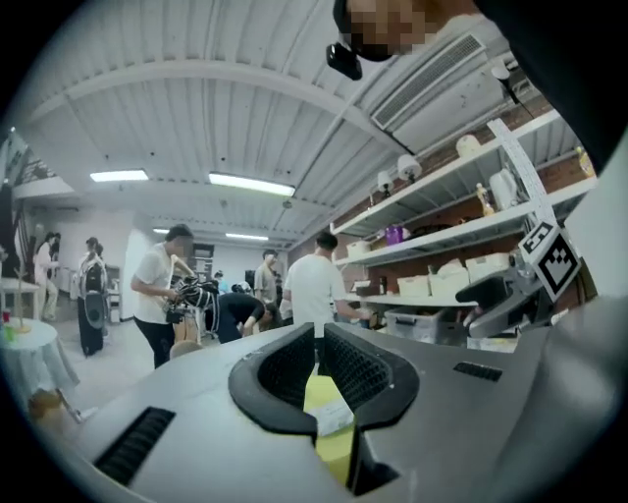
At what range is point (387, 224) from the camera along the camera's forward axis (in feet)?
5.986

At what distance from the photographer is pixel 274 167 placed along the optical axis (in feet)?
7.310

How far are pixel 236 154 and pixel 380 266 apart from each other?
9.009 feet

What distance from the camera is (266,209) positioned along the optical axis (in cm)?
374.1

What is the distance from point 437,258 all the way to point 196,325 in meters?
3.940

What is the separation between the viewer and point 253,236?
4638 mm

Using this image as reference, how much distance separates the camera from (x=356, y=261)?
177.5cm

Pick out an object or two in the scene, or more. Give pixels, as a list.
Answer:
- pack (333, 417)

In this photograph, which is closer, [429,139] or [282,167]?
[429,139]

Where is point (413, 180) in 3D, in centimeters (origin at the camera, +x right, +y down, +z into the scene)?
(88.8, -63.5, 114.7)

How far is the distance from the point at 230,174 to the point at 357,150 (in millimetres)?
1879

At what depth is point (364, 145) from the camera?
1808 millimetres

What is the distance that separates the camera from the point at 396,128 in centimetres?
119.2

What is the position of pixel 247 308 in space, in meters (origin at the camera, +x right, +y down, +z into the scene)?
(-0.757, 0.655, 1.472)

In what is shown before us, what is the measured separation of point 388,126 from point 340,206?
2139mm

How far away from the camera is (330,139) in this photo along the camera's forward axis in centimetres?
172.0

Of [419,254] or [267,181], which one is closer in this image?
[419,254]

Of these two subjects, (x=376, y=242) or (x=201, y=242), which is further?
(x=201, y=242)
